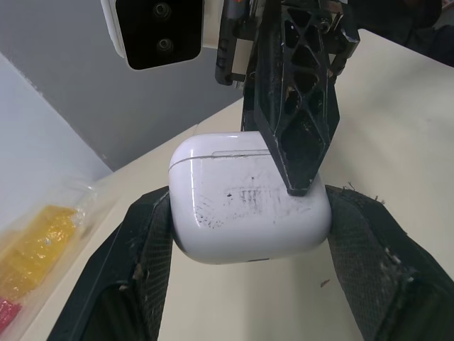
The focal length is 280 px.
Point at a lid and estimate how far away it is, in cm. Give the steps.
Location: (213, 145)
Edge pixels: (174, 152), (263, 140)
Apparent span = √((263 − 174)² + (152 − 140)²) = 90 px
Physical span ≈ 3.1 cm
Depth = focal length × physical span ÷ apparent span = 280 × 3.1 ÷ 90 = 9.6 cm
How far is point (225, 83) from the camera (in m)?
0.14
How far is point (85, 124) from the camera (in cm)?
81.2
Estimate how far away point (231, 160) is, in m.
0.09
